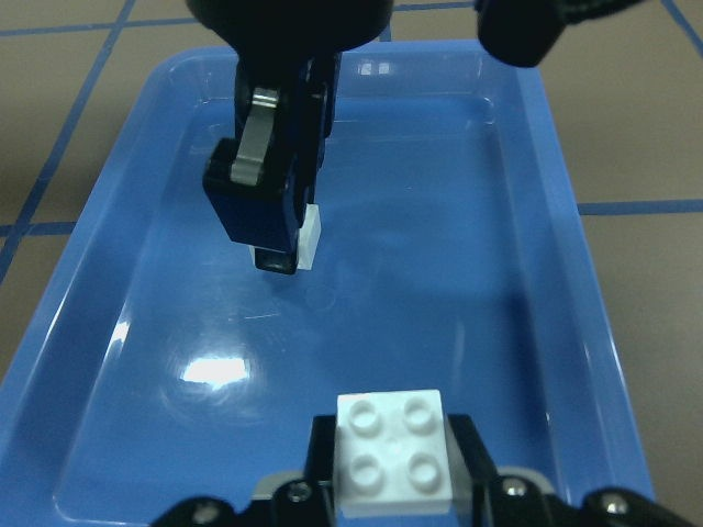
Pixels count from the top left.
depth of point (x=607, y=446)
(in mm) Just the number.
192
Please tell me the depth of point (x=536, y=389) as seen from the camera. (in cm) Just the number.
23.8
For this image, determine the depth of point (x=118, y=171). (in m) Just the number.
0.299
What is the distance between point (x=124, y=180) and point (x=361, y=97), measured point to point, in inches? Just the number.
6.9
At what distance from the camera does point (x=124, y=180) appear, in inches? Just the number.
11.8
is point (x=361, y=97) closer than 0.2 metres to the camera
no
